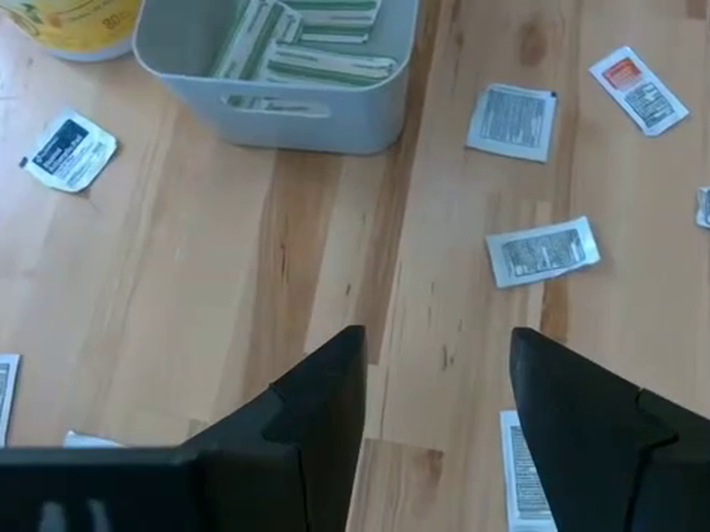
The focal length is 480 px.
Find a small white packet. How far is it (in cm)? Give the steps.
Pixel: (650, 102)
Edge pixels: (606, 57), (671, 126)
Size in the image = √((671 - 606)² + (126 - 57)²) = 95 px
True size ≈ 6.2 cm
Depth = focal length · true size / size in the image = 480 · 6.2 / 95 = 31.3 cm
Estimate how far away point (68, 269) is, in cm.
29.4
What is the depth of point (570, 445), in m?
0.078
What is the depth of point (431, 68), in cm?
31.5
